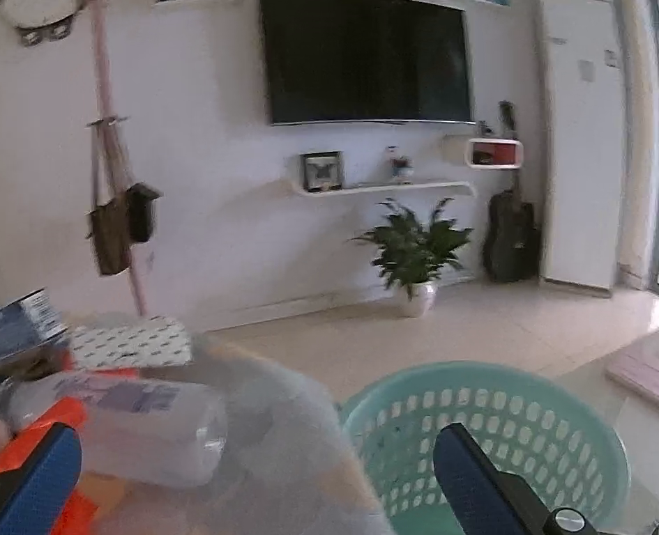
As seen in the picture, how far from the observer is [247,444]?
0.232m

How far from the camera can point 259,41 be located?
1.643 m

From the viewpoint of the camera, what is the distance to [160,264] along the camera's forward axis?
177.4 cm

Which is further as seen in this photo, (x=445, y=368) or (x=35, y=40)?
(x=35, y=40)

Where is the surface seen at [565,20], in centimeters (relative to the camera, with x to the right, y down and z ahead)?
(132.5, -135.3, 179.0)

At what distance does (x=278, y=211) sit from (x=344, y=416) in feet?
5.263

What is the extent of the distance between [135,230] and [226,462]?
1.428m

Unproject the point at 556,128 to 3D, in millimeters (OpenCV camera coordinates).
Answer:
(1264, -778, 2041)

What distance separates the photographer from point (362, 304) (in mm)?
2138

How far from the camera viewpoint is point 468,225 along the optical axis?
7.509ft

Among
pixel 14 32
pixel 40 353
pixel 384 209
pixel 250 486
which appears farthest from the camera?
pixel 384 209

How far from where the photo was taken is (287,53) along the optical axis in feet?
5.452

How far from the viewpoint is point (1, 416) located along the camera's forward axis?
18.6cm

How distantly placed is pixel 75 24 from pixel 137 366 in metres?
1.788

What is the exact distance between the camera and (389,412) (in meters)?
0.414

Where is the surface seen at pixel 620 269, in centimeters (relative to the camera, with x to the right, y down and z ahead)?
(184.4, -4.4, 225.0)

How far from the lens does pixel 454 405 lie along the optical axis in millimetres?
437

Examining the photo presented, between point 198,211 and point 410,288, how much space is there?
100.0cm

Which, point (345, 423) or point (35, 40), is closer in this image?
point (345, 423)

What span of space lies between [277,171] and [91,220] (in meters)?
0.825

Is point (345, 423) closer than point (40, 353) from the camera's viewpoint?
No

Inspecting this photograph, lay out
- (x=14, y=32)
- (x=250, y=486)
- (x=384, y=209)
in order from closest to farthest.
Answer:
(x=250, y=486) < (x=14, y=32) < (x=384, y=209)

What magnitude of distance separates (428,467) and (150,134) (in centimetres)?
162.5
